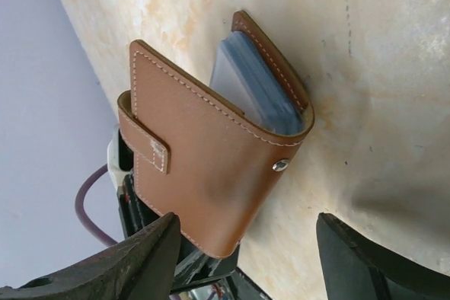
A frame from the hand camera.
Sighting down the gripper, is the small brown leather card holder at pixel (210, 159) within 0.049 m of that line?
Yes

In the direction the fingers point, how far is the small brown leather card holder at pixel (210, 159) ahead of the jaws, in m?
0.013

